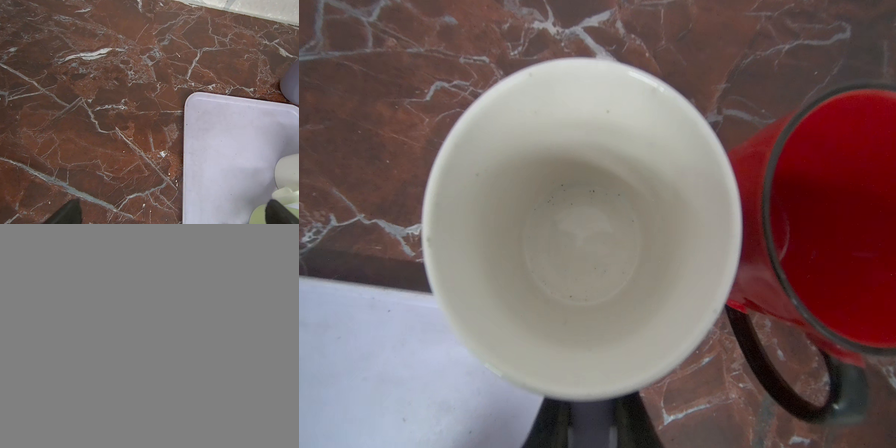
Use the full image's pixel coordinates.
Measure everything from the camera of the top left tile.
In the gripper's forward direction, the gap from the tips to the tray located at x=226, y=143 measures 21.6 centimeters.
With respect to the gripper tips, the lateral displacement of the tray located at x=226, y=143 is 9.8 centimeters to the right.
